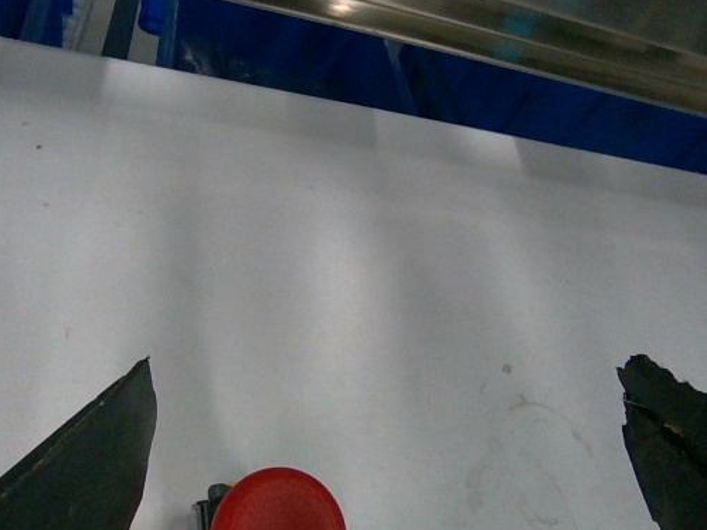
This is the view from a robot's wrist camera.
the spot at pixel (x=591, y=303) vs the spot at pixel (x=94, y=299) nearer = the spot at pixel (x=94, y=299)
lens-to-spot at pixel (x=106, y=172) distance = 27.1 centimeters
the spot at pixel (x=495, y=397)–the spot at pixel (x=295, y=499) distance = 15.6 centimeters
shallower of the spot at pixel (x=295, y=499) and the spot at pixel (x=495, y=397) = the spot at pixel (x=295, y=499)
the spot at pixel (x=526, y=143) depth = 39.5 centimeters
